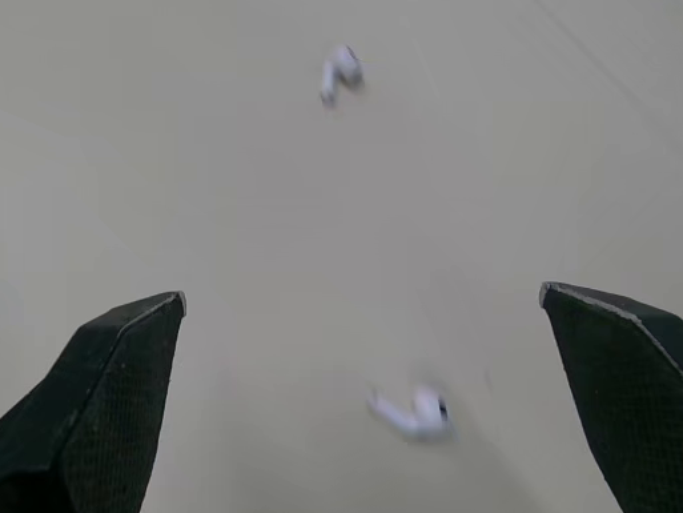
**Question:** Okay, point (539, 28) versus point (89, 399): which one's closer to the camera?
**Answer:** Point (89, 399).

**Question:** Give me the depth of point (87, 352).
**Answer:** About 0.070 m.

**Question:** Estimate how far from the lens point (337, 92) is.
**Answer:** About 0.263 m.

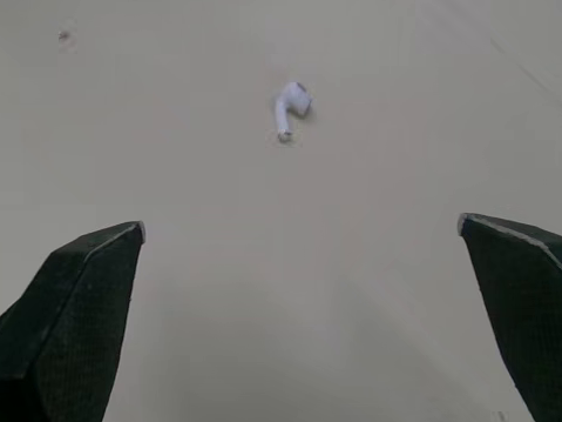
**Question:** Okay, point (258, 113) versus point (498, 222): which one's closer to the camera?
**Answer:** Point (498, 222).

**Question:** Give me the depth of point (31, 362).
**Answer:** About 0.057 m.

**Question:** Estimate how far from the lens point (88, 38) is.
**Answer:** About 0.230 m.

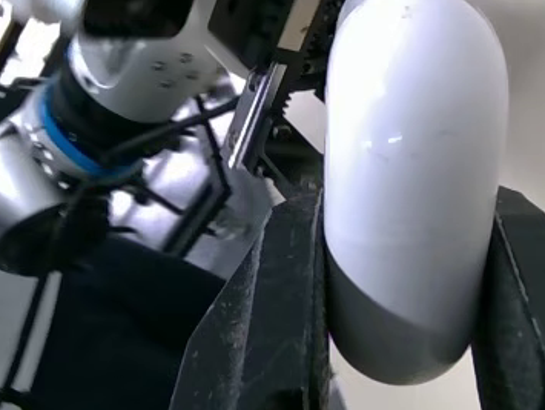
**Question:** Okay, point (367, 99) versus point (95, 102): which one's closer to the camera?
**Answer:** Point (367, 99).

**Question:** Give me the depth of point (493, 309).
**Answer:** About 0.070 m.

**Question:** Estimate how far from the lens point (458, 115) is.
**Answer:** About 0.063 m.

